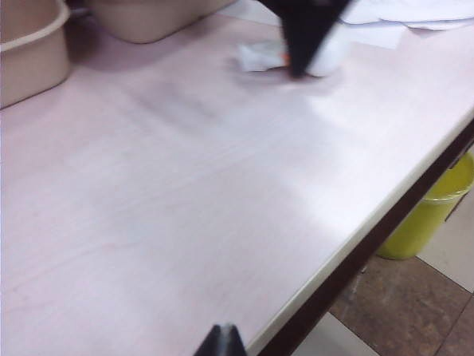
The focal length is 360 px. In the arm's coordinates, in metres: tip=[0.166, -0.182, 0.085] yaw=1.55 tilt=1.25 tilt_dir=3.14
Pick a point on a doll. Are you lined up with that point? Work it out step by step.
Doll: pixel (329, 58)
Spot straight below the gripper: below the image
Offset right in the image ~ 0.057 m
Offset up in the image ~ 0.233 m
Image right, in the arm's axes = (cos(yaw), sin(yaw)) = (cos(1.55), sin(1.55)) = (0.021, 1.000)
Image up, in the arm's axes = (-sin(yaw), cos(yaw)) = (-1.000, 0.021)
Move = offset right * image right + offset up * image up = 0.057 * (0.021, 1.000) + 0.233 * (-1.000, 0.021) = (-0.232, 0.062) m
New position = tip + move = (0.166, -0.182) + (-0.232, 0.062) = (-0.066, -0.120) m
Distance to move = sqrt((-0.232)**2 + 0.062**2) = 0.240 m
Lined up (within 0.02 m)? 0.240 >= 0.02, so no
